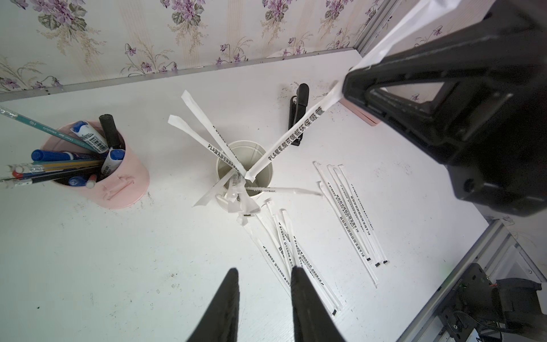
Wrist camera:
From the camera's viewpoint, the closer of the surface at (x=94, y=33) and the surface at (x=313, y=311) is the surface at (x=313, y=311).
In this image, the depth of the surface at (x=347, y=174) is roughly 502 mm.
The vector from the surface at (x=43, y=162) to the surface at (x=313, y=311) has a length of 322 mm.
As the crow flies, the surface at (x=210, y=44) to the surface at (x=94, y=33) is 232 mm.
The surface at (x=210, y=44) is at a depth of 497 mm.
